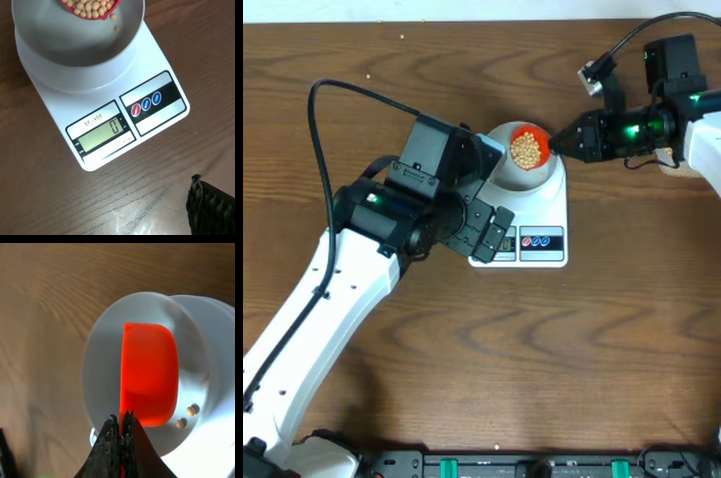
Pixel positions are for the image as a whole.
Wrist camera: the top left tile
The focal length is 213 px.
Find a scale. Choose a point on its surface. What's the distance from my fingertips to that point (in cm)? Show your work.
Where the fingertips would meet: at (87, 192), depth: about 9.5 cm
Scale: at (136, 124), depth: about 25.4 cm
Ahead = object depth - fingertip depth = 25.4 - 9.5 = 15.9 cm
Right of the fingertips: about 5.7 cm
Down from the fingertips: about -2.6 cm
Total distance = sqrt(ahead^2 + right^2 + down^2) = sqrt(15.9^2 + 5.7^2 + (-2.6)^2) = 17.1 cm
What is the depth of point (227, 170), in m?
0.272
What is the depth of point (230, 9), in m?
0.282
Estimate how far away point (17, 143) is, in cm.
26.5
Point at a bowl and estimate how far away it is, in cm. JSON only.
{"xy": [74, 53], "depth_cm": 22.8}
